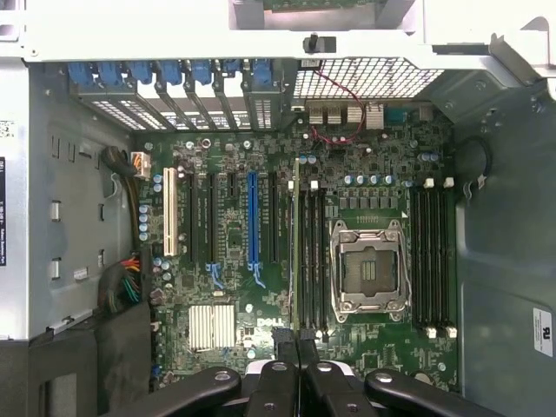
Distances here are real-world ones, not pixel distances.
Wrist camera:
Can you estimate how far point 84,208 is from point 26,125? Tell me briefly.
~7.8 centimetres
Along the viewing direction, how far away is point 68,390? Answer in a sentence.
It's roughly 21.4 centimetres from the lens.
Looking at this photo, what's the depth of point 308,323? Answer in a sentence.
Its depth is about 34.3 centimetres.
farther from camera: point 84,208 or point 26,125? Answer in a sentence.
Point 84,208 is deeper.
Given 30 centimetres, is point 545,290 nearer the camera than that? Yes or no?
Yes.
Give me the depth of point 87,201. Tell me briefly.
Depth: 26.5 centimetres.
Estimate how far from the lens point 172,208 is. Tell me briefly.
Depth: 33.3 centimetres.
